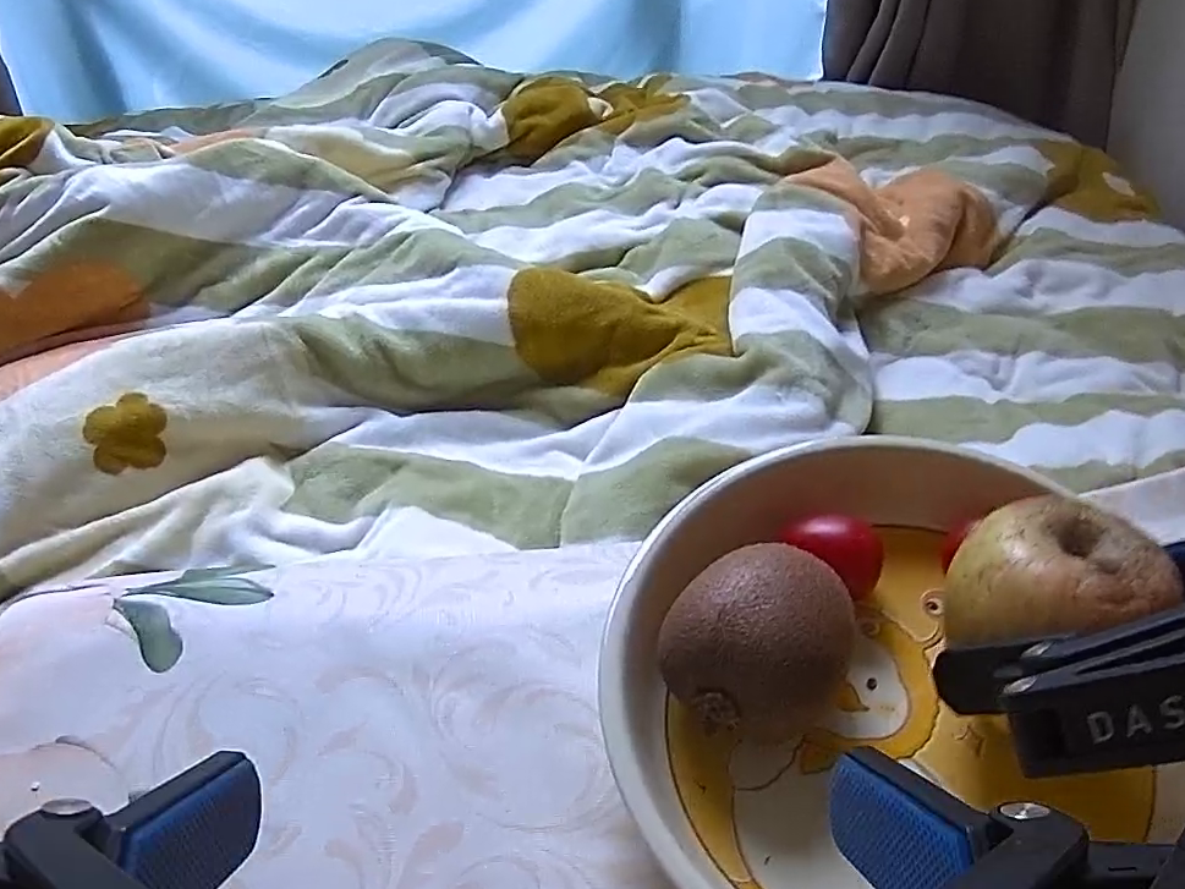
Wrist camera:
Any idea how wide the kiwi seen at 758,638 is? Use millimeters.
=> 52 millimeters, roughly.
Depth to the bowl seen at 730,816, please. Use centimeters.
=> 24.3 centimeters or so.
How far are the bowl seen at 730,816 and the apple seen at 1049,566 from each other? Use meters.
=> Estimated: 0.111 meters.
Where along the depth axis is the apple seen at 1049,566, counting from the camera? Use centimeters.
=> I'd say 21.7 centimeters.
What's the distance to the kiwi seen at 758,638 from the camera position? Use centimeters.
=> That's 24.0 centimeters.
